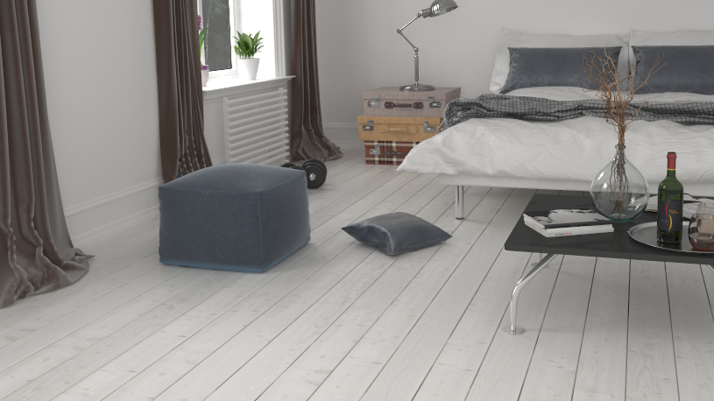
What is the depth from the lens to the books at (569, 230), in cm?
282.0
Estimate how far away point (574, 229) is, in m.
2.811
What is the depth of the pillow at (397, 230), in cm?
377.2
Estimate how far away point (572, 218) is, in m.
2.817
